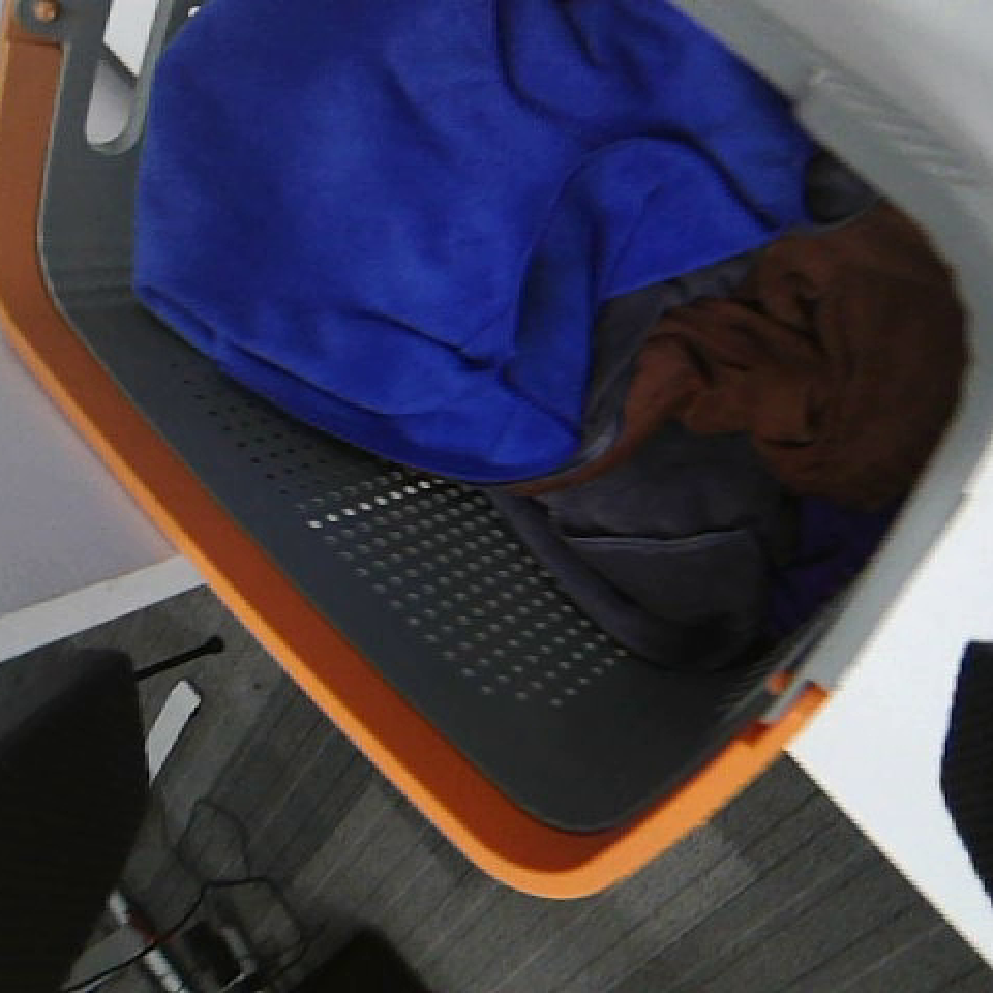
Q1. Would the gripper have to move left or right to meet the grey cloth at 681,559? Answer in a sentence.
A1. The lateral correction needed for the grey cloth at 681,559 is to the right.

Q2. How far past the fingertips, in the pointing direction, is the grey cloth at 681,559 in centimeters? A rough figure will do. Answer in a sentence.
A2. Only counting the approach direction, the grey cloth at 681,559 is forward of the fingertip plane by 26 cm.

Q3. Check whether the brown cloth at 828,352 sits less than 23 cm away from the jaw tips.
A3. no

